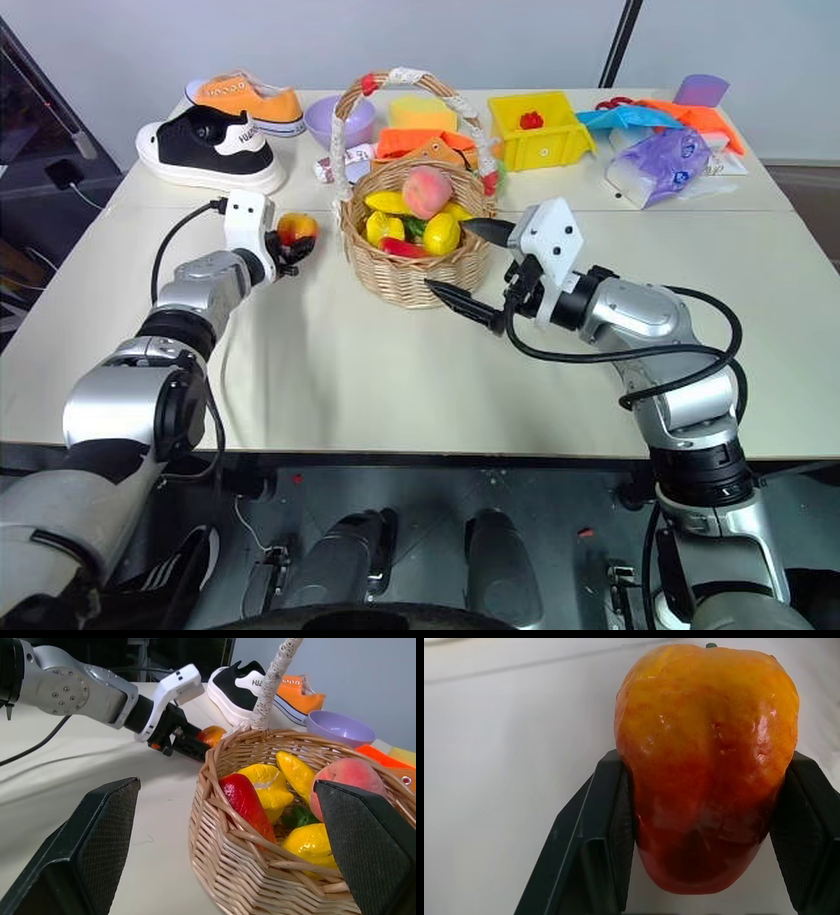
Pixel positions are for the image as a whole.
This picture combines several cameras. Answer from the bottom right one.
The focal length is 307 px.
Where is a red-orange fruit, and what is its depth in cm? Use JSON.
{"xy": [705, 761], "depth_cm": 6.9}
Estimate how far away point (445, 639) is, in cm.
16.4
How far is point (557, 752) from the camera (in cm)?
12.9
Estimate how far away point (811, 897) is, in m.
0.066
